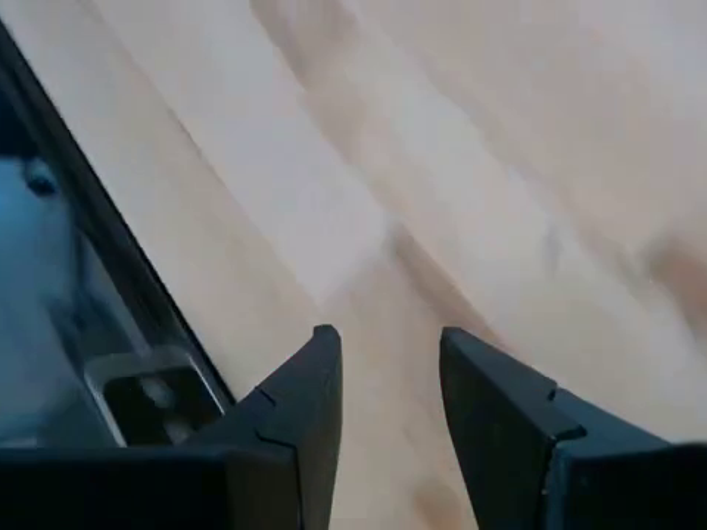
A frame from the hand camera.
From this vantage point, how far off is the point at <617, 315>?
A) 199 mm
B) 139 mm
B) 139 mm
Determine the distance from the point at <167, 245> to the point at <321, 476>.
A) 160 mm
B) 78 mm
A) 160 mm
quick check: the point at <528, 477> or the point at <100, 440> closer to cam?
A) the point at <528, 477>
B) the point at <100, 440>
A) the point at <528, 477>
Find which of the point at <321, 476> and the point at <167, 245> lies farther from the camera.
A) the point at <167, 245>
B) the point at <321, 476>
A) the point at <167, 245>
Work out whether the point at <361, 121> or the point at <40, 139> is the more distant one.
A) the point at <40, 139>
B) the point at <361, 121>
A) the point at <40, 139>
